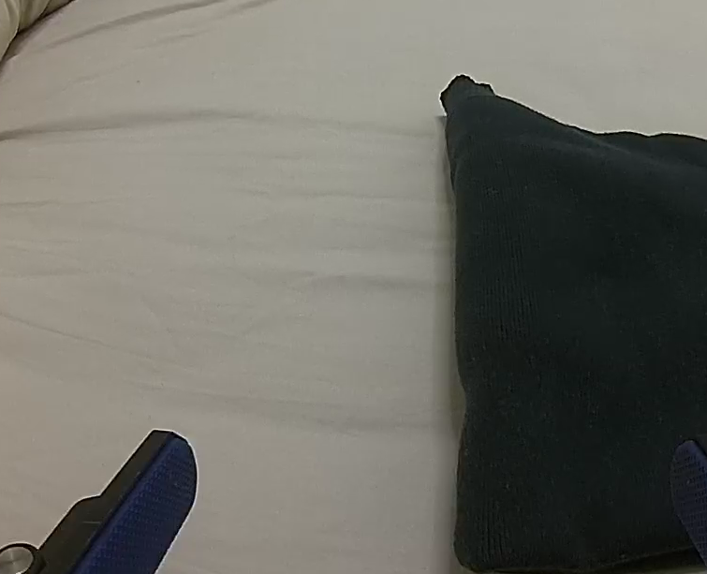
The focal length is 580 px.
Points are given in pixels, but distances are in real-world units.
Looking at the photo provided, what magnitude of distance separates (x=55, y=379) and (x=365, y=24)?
41.6 cm

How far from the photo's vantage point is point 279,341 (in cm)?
28.3

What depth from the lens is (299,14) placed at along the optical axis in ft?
1.795

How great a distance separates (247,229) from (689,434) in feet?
0.846

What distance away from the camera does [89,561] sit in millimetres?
73

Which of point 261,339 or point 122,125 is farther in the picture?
point 122,125

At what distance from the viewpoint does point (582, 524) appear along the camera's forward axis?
172 millimetres

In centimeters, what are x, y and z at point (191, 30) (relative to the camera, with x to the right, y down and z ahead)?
(-17.6, -26.4, 54.9)

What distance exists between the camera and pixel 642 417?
19.2cm

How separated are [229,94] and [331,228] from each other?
19.1cm

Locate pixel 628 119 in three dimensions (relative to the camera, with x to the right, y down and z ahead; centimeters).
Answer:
(20.2, -12.6, 38.3)

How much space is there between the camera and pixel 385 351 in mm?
273

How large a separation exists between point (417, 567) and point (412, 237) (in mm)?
179

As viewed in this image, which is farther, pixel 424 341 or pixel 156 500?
pixel 424 341

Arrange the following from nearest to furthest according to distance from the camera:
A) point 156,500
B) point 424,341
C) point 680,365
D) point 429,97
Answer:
point 156,500 → point 680,365 → point 424,341 → point 429,97

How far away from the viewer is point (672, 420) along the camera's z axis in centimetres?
19.1

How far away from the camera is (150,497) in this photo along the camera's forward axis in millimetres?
95

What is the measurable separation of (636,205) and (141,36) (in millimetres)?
532

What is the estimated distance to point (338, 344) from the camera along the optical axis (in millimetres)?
279

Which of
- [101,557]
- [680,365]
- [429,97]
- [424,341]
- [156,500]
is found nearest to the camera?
[101,557]

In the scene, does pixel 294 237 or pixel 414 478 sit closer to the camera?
pixel 414 478

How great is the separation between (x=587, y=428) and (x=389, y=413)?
0.090 meters

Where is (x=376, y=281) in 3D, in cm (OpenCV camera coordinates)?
(1.2, -0.3, 30.2)
